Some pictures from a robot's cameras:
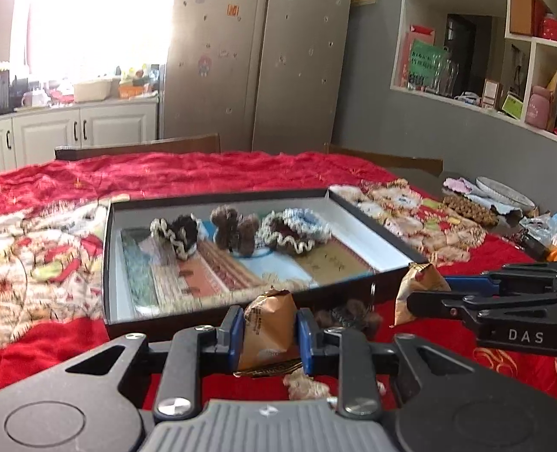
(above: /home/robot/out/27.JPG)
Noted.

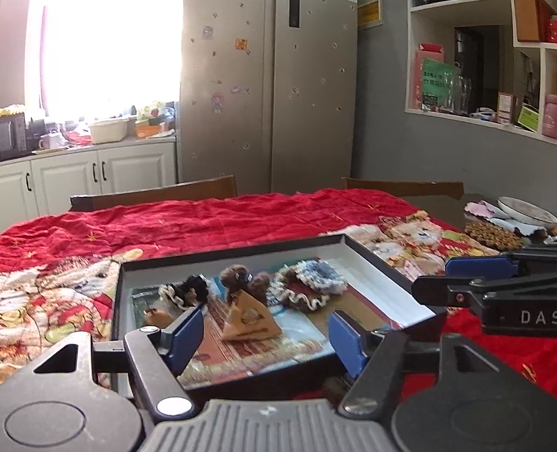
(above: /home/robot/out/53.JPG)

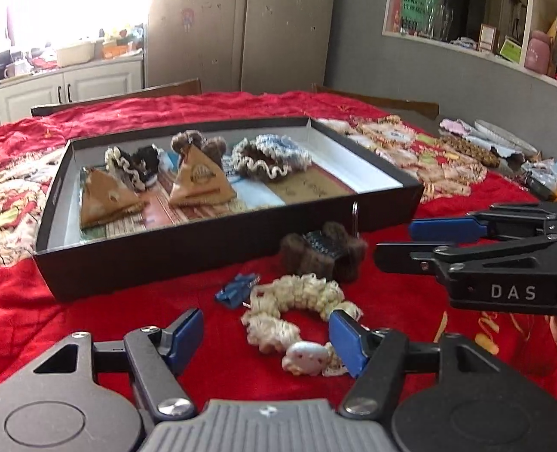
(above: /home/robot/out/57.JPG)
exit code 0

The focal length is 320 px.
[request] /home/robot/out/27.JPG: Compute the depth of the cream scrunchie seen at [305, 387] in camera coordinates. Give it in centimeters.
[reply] Around 19.5 cm
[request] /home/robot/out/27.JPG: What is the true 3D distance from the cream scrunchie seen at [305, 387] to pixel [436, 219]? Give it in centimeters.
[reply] Around 45.9 cm
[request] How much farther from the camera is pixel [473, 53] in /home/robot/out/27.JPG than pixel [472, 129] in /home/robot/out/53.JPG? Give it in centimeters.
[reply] 131.2 cm
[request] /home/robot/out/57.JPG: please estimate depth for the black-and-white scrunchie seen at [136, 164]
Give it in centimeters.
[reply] Around 27.1 cm
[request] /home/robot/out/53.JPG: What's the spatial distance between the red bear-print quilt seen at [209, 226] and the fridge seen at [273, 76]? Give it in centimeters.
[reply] Around 111.8 cm
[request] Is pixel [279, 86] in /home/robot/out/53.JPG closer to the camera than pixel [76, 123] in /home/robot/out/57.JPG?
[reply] No
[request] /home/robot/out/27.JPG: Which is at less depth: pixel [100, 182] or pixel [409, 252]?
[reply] Pixel [409, 252]
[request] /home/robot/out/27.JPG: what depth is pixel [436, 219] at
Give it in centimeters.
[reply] Around 54.3 cm
